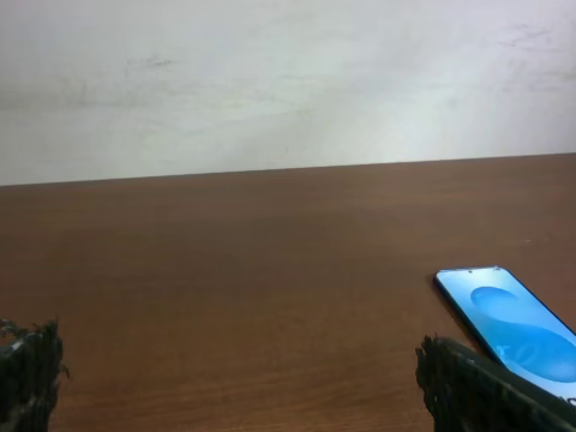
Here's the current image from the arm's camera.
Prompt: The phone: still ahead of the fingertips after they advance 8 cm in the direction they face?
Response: Yes.

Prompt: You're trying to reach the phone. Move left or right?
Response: Right.

